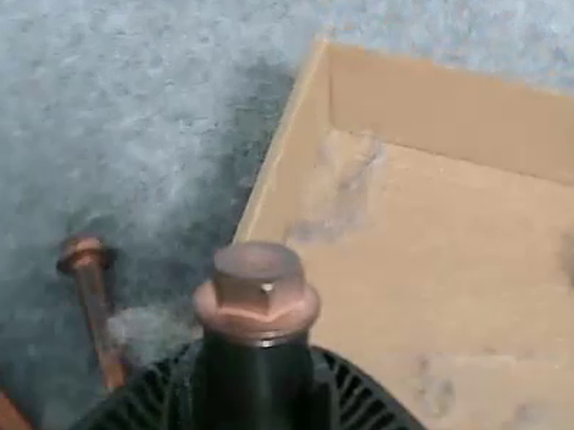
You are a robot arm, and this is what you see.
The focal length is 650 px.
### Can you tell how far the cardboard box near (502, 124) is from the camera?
Approx. 24.5 centimetres.

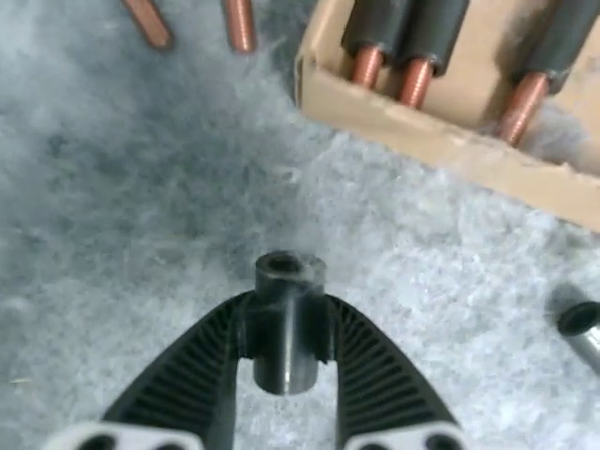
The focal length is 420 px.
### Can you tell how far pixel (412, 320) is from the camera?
Approx. 15.5 centimetres.

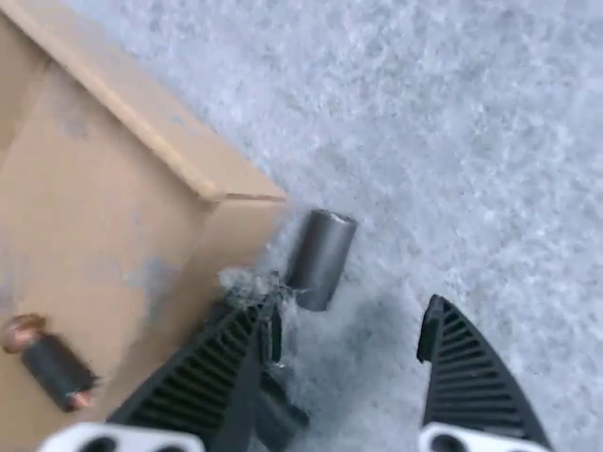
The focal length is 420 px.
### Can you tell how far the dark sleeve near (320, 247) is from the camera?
Approx. 14.4 centimetres.

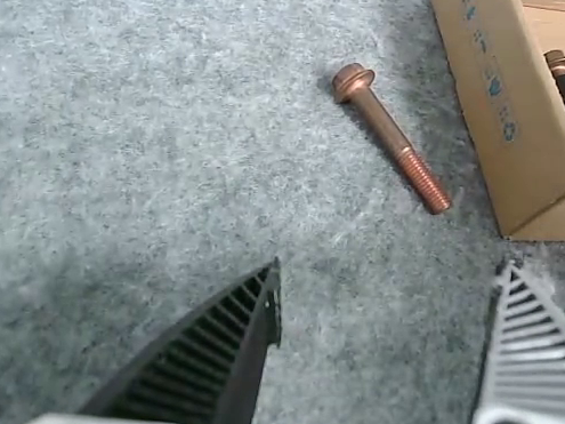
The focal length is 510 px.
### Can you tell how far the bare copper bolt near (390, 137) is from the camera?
Approx. 22.5 centimetres.

